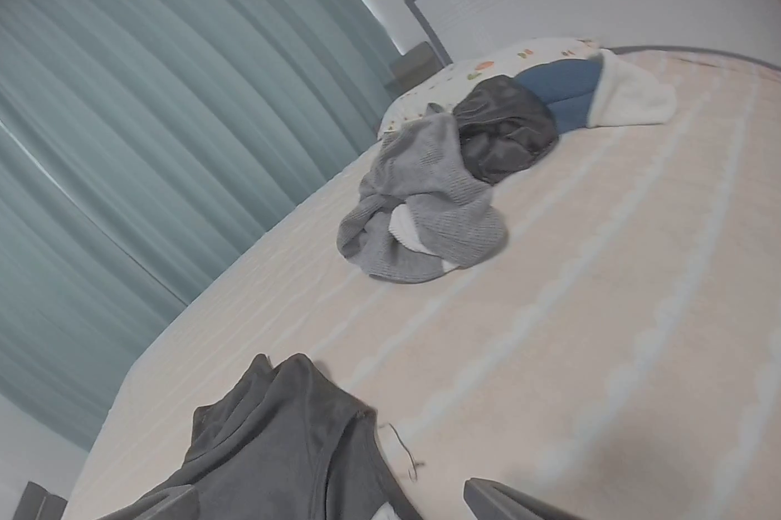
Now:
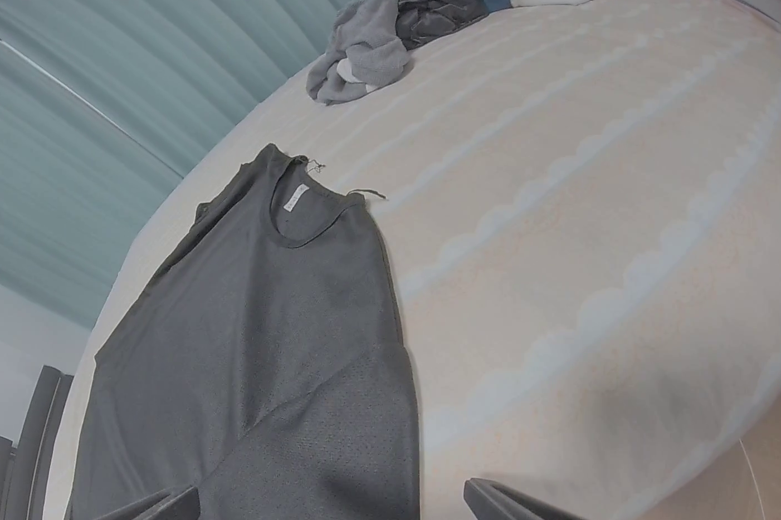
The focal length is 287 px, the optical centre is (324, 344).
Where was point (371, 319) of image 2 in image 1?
out of view
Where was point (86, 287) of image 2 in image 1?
[80, 405]
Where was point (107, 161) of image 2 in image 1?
[107, 281]
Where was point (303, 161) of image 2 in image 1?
[375, 423]
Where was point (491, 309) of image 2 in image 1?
out of view
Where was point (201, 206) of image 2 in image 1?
[204, 411]
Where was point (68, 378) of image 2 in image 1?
[57, 500]
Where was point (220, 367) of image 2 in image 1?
out of view
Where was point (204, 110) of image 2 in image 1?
[208, 235]
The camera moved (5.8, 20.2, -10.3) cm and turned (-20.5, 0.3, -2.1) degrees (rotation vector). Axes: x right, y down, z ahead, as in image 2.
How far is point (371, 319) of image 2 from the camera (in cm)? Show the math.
Match in image 1: out of view, so can't triangulate
Depth ≈ 15.2 cm
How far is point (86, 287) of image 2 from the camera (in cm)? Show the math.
Match in image 1: (80, 405)
Lens distortion: too large to triangulate
Depth ≈ 178.9 cm
